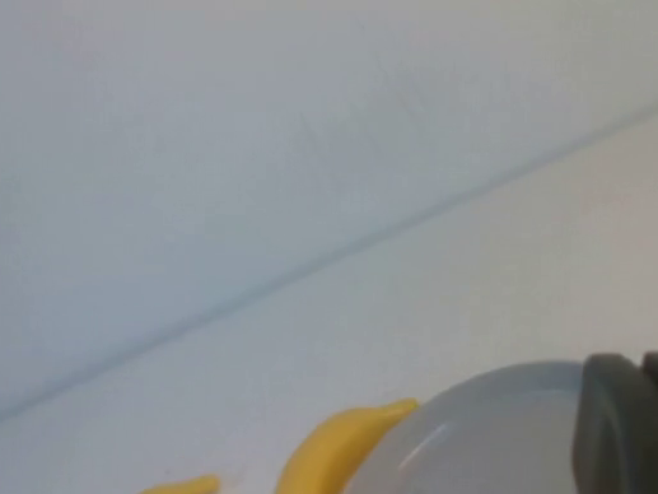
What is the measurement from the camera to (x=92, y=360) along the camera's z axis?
83.3 cm

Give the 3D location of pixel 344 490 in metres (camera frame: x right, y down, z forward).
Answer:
(0.009, 0.144, 0.450)

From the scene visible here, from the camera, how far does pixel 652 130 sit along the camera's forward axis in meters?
0.721

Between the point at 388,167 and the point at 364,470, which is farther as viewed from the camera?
the point at 388,167

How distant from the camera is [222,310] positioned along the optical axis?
820mm

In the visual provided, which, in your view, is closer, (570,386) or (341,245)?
(570,386)

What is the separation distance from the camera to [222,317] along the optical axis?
0.827 meters

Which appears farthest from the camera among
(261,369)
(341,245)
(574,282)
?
(341,245)

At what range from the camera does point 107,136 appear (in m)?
0.737

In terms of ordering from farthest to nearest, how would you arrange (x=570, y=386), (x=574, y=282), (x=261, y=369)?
(x=261, y=369) > (x=574, y=282) > (x=570, y=386)

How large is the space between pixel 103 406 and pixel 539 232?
45.6 centimetres

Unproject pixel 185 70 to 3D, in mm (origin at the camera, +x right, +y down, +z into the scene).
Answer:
(-133, -163, 715)

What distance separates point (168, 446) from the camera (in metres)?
0.629

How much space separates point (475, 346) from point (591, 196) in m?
0.205

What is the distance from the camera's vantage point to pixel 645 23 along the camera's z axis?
2.402 ft

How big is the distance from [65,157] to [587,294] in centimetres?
49.6

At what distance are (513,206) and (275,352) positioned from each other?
0.259 metres

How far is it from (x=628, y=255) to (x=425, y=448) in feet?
0.697

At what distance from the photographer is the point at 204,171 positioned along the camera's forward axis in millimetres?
759

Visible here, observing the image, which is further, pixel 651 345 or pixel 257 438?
pixel 257 438

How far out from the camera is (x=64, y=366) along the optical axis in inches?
33.03

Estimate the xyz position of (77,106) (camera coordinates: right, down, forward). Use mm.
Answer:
(-234, -131, 723)

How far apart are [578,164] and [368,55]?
225 mm
